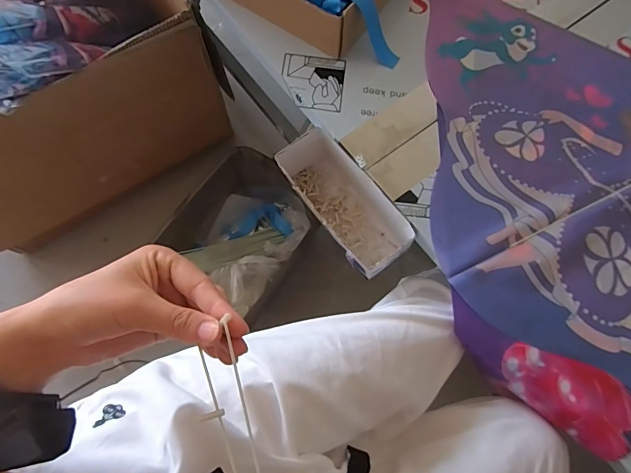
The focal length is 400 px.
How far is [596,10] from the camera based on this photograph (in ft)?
2.092

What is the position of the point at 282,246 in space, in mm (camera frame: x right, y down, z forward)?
(-72, 22, 888)

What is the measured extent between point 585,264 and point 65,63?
79.7 centimetres

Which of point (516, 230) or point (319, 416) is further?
point (516, 230)

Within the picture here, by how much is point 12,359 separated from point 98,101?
0.628 metres

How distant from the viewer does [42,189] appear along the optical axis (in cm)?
80.8

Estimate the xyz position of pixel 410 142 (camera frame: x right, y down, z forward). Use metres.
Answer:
(0.133, -0.131, 0.561)

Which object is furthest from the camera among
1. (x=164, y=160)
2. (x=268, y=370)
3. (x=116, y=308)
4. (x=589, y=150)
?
(x=164, y=160)

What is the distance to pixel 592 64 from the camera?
23.91 inches

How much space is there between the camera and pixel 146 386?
38.1 cm

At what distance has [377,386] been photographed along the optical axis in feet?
1.413

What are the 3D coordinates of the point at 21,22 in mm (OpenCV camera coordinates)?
(-448, -327, 614)

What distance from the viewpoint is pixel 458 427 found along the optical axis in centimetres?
47.4

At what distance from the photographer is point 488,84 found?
591 millimetres

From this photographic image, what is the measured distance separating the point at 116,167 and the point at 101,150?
0.051 metres

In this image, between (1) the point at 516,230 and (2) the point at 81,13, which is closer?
(1) the point at 516,230

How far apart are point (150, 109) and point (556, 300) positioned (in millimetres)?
769

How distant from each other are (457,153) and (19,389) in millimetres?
531

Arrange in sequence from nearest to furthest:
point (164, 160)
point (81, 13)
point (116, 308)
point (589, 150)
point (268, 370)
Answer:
point (116, 308) → point (268, 370) → point (589, 150) → point (81, 13) → point (164, 160)

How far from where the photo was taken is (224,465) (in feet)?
1.119

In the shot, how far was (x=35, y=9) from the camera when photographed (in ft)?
2.127

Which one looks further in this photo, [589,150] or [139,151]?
[139,151]

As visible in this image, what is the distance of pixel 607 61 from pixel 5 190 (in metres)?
1.062
